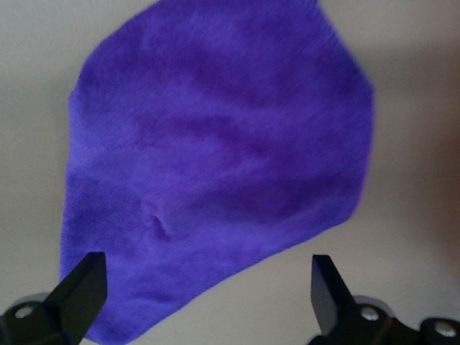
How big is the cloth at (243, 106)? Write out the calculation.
Physical span ≈ 21.7 cm
Edge pixels: (64, 208), (345, 49)
Span in the image = √((345 − 64)² + (208 − 49)²) = 323 px
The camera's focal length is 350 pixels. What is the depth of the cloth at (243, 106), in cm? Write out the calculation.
Depth = focal length × physical span / span in the image = 350 × 21.7 / 323 = 23.5 cm
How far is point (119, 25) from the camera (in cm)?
20.9
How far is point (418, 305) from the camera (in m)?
0.274
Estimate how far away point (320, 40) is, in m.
0.205
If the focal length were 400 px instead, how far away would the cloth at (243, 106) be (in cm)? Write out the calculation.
Depth = focal length × physical span / span in the image = 400 × 21.7 / 323 = 26.9 cm
